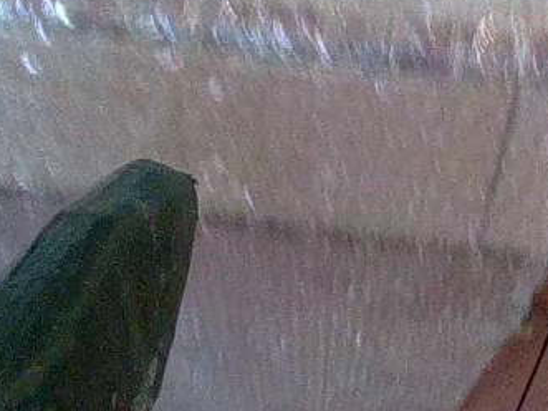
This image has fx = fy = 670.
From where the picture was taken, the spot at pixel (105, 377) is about 7.3 centimeters away.
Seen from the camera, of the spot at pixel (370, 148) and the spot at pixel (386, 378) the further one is the spot at pixel (386, 378).
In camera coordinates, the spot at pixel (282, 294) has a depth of 27.4 centimeters.
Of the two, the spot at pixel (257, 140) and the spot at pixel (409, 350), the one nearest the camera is the spot at pixel (257, 140).
